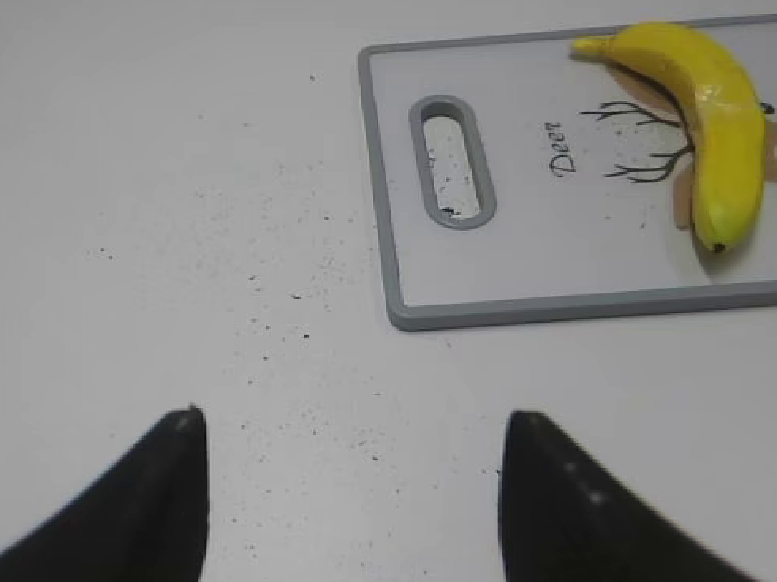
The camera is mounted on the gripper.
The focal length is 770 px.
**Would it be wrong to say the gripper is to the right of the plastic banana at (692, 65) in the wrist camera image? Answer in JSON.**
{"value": "yes"}

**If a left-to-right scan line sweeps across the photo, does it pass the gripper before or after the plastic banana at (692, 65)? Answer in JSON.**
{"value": "before"}

